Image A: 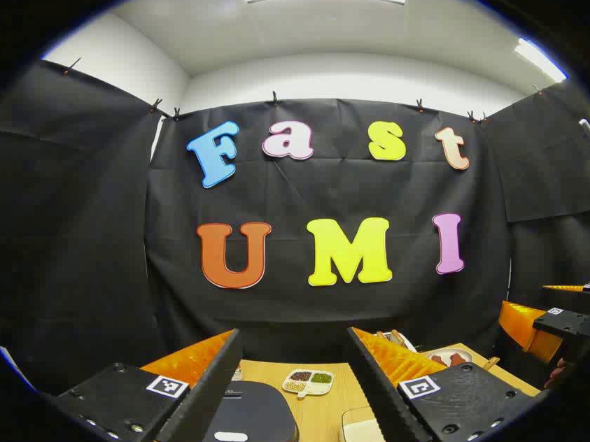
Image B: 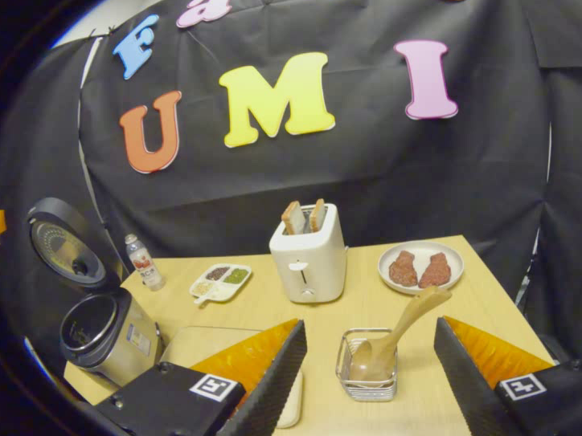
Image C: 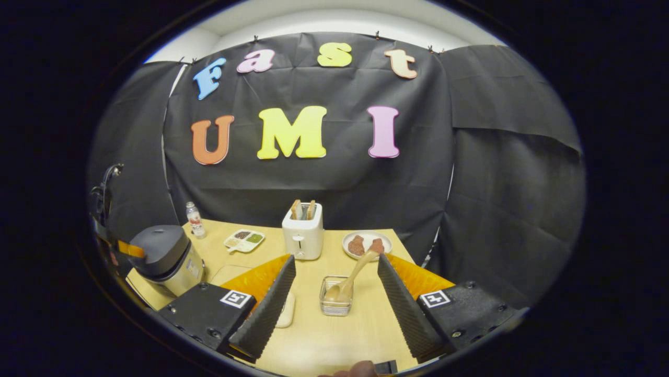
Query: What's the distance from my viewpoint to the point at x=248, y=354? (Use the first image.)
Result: 72.5 centimeters
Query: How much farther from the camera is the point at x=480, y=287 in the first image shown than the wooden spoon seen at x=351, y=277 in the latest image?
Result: 31.8 centimeters
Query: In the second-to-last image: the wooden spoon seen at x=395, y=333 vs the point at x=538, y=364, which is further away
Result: the wooden spoon seen at x=395, y=333
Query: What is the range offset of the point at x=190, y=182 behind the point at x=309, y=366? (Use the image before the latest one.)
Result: 50.7 centimeters
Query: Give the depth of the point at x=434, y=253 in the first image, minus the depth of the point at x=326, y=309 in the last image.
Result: 47.1 centimeters
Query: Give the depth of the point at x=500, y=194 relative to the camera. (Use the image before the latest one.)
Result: 66.0 centimeters
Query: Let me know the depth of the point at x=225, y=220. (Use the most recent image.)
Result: 84.4 centimeters
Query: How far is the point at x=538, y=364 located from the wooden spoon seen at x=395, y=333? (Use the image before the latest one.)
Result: 23.4 centimeters
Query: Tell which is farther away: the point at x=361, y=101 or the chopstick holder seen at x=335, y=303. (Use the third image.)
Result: the point at x=361, y=101
